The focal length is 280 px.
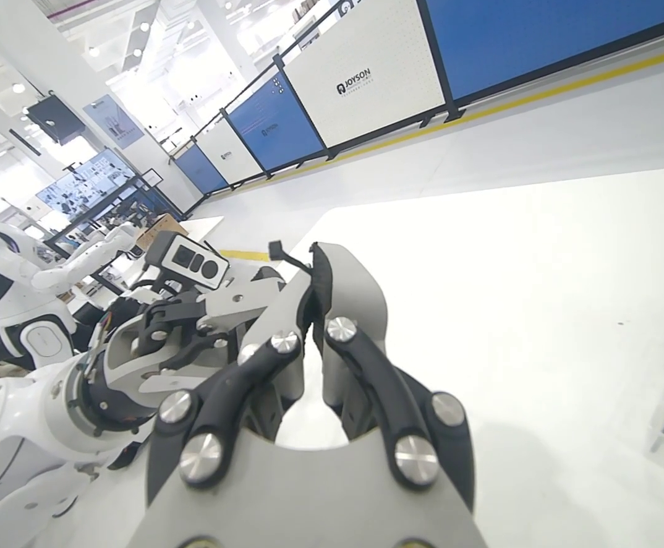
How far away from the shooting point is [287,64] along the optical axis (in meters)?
2.60

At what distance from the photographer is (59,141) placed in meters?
3.51

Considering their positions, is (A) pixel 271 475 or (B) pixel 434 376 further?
(B) pixel 434 376

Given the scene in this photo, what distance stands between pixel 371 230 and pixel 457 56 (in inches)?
84.80

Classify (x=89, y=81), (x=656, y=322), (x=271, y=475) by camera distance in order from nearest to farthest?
(x=271, y=475) → (x=656, y=322) → (x=89, y=81)

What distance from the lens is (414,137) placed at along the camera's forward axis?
2.37 meters

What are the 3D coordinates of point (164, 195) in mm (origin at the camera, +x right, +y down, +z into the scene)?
(-2698, -1277, 4358)

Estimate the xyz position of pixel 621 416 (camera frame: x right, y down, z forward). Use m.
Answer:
(0.217, 0.106, 0.210)

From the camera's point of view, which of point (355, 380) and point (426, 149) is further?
point (426, 149)

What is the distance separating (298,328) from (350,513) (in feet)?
0.17

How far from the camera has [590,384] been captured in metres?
0.23

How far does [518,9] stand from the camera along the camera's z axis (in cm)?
157.5

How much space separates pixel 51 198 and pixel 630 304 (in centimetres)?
522.1

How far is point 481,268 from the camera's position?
0.36 meters

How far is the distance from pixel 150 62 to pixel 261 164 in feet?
8.91

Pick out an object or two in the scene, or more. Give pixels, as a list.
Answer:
- zip tie (284, 253)

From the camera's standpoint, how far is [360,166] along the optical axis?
2.56 m

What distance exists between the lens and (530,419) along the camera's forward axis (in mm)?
238
